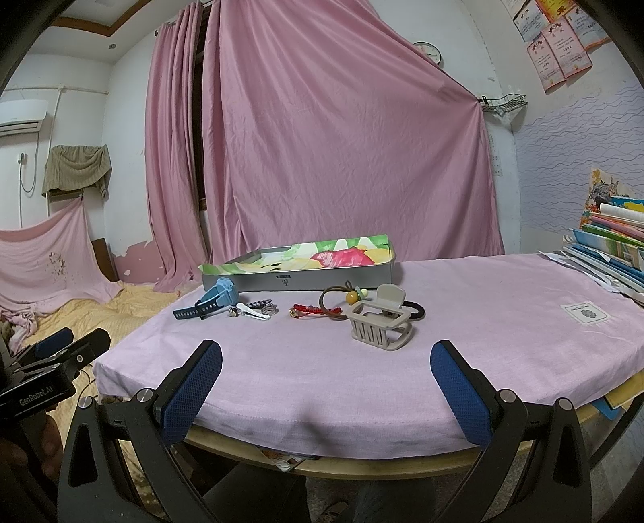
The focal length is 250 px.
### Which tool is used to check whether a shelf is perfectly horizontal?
A spirit level

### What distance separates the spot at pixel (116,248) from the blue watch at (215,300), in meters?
In the real scene, the spot at pixel (116,248) and the blue watch at (215,300) are separated by 2.436 m, point to point.

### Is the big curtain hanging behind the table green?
No, the big curtain behind the table is pink.

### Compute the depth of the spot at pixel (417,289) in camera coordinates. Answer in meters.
The distance from the camera to the spot at pixel (417,289) comes out to 0.334 m.

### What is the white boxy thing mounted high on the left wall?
An air conditioner

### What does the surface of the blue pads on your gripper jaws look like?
The blue pads are covered in a fine, regular texture of tiny bumps or dots.

